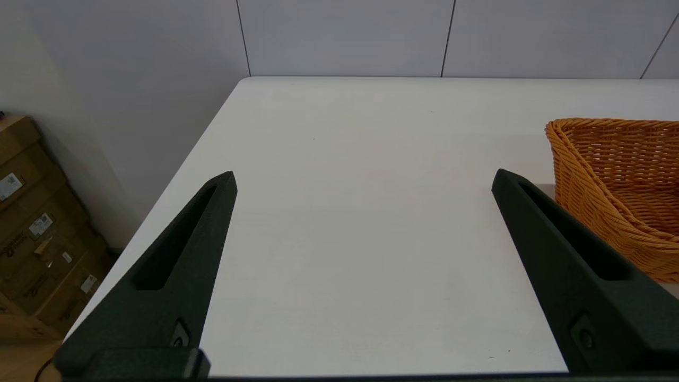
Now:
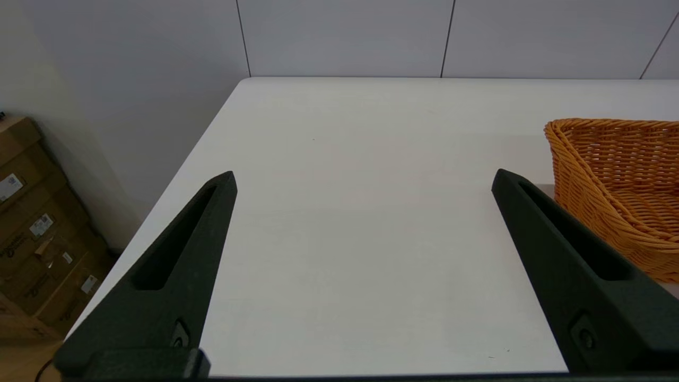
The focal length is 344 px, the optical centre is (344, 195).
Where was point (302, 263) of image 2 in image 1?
[302, 263]
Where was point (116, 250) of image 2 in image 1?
[116, 250]
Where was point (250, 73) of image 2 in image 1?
[250, 72]
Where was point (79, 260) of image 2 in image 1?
[79, 260]
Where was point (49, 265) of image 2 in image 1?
[48, 265]
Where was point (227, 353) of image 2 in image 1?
[227, 353]
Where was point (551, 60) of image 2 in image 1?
[551, 60]
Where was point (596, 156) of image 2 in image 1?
[597, 156]
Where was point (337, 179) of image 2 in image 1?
[337, 179]
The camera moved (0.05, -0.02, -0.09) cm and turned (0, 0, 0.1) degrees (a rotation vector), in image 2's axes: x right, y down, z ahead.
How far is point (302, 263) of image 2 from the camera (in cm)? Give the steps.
Match in image 1: (302, 263)
Lens distortion: small
Without the rotation = (302, 263) rotated by (0, 0, -0.1) degrees = (302, 263)
Shift in x = 302 - 302 = 0 px, too small to triangulate
Depth ≈ 34.7 cm
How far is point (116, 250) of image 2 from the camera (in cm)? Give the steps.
Match in image 1: (116, 250)
Lens distortion: small
Without the rotation = (116, 250) rotated by (0, 0, -0.1) degrees = (116, 250)
Shift in x = 116 - 116 = 0 px, too small to triangulate
Depth ≈ 118.6 cm
